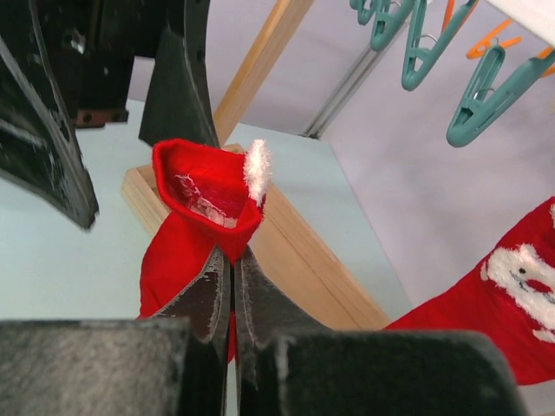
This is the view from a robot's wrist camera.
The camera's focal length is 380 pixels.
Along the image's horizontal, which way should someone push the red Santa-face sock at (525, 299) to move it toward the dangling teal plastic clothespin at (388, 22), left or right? Left
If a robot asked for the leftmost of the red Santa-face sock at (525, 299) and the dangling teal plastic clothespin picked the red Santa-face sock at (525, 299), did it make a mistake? Yes
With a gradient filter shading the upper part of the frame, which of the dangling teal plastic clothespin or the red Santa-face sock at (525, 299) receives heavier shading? The dangling teal plastic clothespin
